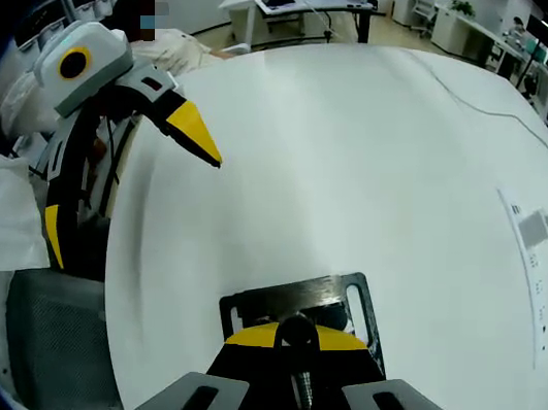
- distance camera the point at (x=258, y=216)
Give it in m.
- 0.226 m
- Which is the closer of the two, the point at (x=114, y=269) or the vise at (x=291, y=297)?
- the vise at (x=291, y=297)
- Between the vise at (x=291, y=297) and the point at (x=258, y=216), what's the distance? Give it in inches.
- 4.0 in
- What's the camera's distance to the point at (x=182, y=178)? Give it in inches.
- 10.6 in
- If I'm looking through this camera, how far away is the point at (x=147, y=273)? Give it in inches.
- 8.5 in
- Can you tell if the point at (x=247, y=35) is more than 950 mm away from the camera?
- yes
